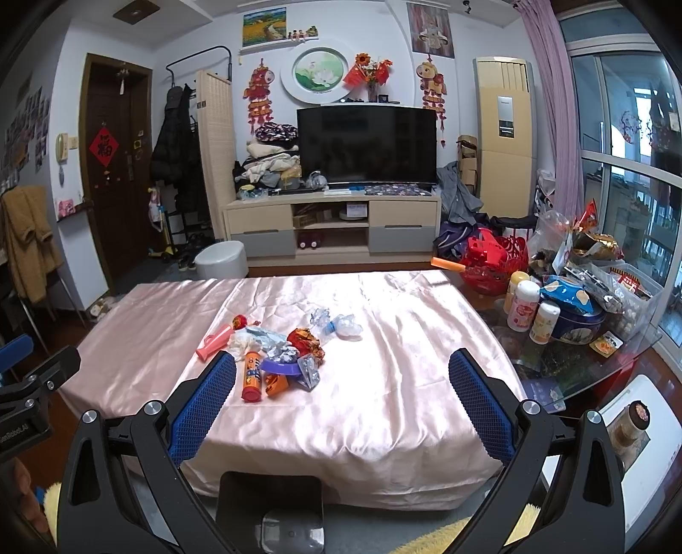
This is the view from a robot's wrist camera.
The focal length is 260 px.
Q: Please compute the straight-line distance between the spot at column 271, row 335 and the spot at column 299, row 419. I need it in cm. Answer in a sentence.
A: Taking depth into account, the spot at column 271, row 335 and the spot at column 299, row 419 are 19.8 cm apart.
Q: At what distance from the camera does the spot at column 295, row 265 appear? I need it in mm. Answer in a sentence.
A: Along the camera's viewing axis, the spot at column 295, row 265 is 1869 mm out.
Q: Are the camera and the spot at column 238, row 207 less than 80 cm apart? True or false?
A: False
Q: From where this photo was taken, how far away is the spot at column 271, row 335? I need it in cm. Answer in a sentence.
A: The depth of the spot at column 271, row 335 is 50.0 cm.
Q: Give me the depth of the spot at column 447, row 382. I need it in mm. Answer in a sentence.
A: The camera is separated from the spot at column 447, row 382 by 386 mm.
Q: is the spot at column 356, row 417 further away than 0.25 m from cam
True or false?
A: True
